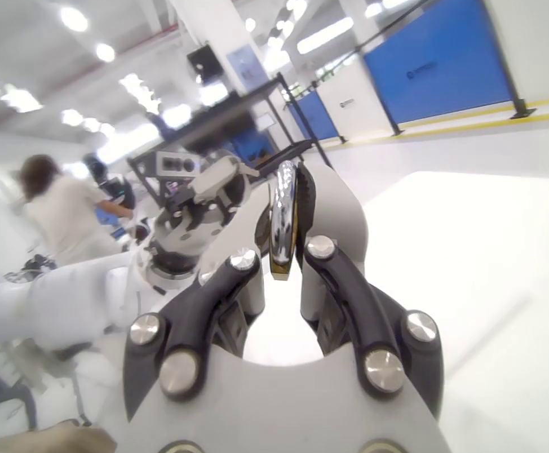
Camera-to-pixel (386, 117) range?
2.79 m
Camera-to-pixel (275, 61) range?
5.80 m
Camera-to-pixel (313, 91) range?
3.52 m
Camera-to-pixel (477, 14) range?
1.51 m
